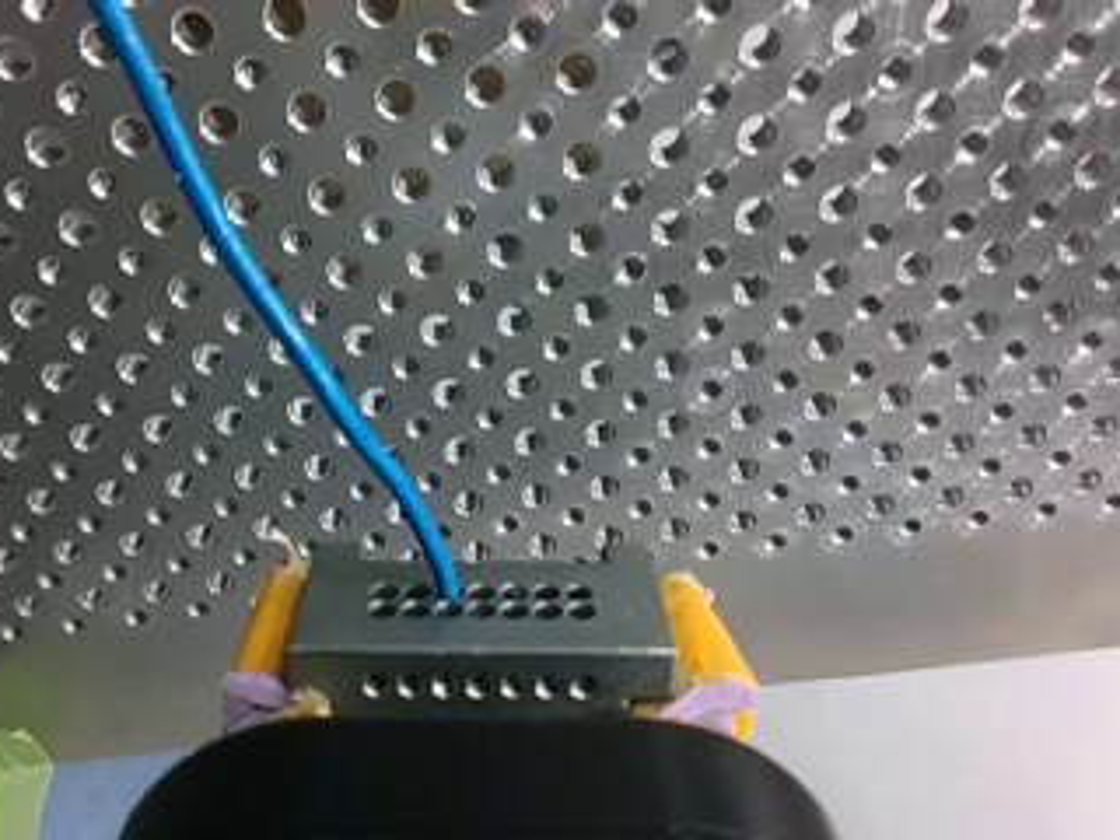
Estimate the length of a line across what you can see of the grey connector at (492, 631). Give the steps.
Physical size ≈ 3.9 cm
Endpoints: (292, 629), (670, 633)
Apparent size = √((670 - 292)² + (633 - 629)²) = 378 px
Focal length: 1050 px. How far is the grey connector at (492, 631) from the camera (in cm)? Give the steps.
Depth = focal length · physical size / apparent size = 1050 · 3.9 / 378 = 10.8 cm
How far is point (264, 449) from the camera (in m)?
0.294
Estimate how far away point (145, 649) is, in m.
0.343
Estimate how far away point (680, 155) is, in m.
0.245
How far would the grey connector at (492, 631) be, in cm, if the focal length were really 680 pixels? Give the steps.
Depth = focal length · physical size / apparent size = 680 · 3.9 / 378 = 7.0 cm
